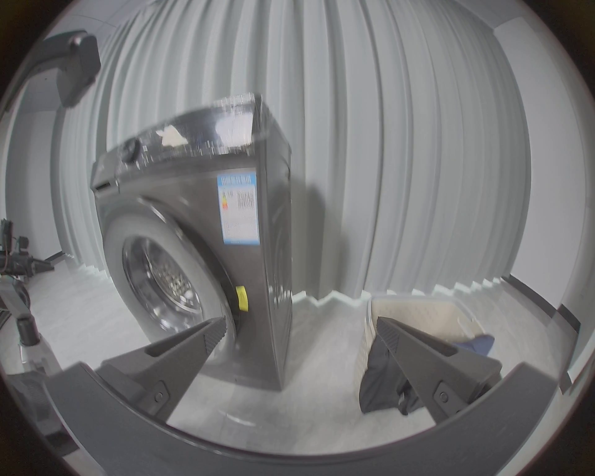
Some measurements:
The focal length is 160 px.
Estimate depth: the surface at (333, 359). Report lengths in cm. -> About 59.2 cm.
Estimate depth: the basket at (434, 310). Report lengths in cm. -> About 45.9 cm.
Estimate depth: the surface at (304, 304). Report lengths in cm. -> About 95.6 cm.
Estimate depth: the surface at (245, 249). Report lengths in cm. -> About 26.9 cm.
